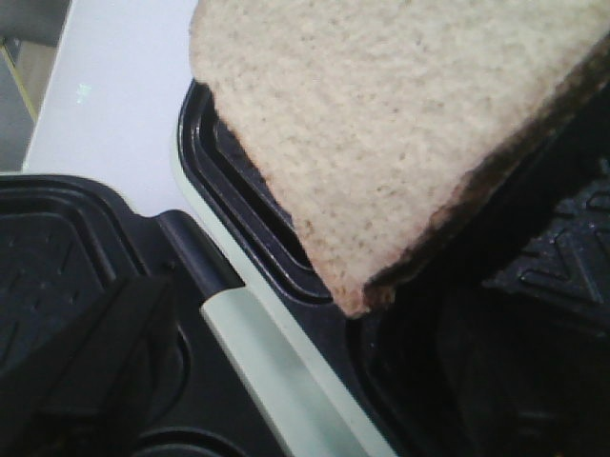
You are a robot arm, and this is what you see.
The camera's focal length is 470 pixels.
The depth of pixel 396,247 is 11.5 cm.
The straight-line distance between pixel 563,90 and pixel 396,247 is 4.8 cm.
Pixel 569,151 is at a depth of 10.7 cm.
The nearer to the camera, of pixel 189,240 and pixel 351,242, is pixel 351,242.
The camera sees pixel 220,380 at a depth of 14.6 cm.
